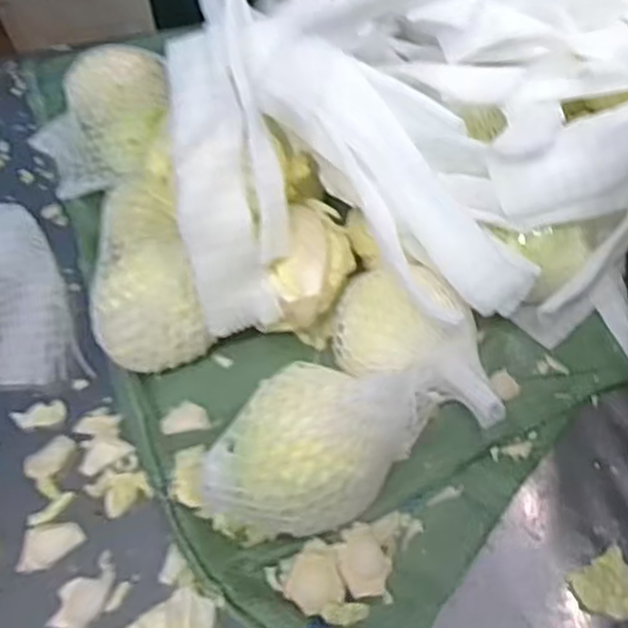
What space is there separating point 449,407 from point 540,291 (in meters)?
0.128

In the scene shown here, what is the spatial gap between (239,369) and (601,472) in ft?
1.084

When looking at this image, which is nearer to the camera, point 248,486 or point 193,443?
point 248,486

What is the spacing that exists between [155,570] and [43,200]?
39.4cm

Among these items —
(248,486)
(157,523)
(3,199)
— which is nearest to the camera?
(248,486)

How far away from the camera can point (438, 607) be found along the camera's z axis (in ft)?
1.892

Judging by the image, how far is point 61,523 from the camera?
2.107ft

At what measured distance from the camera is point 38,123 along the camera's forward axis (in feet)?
2.831

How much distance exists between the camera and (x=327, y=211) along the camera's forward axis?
68.8 cm

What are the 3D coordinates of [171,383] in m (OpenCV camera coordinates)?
(-0.113, 0.051, 0.690)

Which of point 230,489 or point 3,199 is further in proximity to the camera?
point 3,199

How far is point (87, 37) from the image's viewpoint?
1.761m

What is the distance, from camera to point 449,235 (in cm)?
58.2

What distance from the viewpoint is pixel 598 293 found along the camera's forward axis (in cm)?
67.8

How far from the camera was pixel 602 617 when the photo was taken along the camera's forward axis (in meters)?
0.559

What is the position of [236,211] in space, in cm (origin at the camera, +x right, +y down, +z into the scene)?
(-5.8, -8.8, 60.6)

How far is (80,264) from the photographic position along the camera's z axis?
0.765m

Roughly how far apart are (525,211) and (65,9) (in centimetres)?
146.5

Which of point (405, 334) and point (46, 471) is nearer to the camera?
point (405, 334)

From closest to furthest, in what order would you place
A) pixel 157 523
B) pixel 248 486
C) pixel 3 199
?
pixel 248 486 < pixel 157 523 < pixel 3 199

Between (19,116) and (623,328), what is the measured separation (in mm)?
709

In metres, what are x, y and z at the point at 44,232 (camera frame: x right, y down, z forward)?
(-0.250, -0.089, 0.764)

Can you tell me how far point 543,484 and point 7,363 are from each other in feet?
1.552
